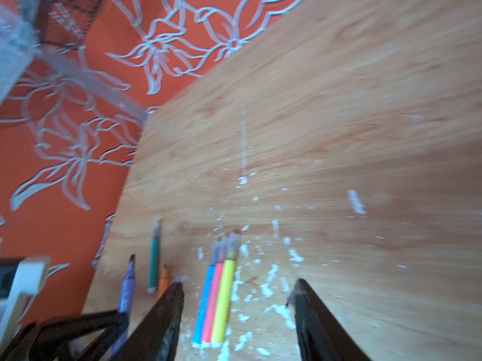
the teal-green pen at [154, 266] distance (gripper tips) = 15.1 inches
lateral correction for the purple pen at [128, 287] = left
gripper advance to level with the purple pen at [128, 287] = 4.3 inches
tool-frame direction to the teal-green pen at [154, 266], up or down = down
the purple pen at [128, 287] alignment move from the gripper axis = left by 5.4 inches; down by 5.8 inches
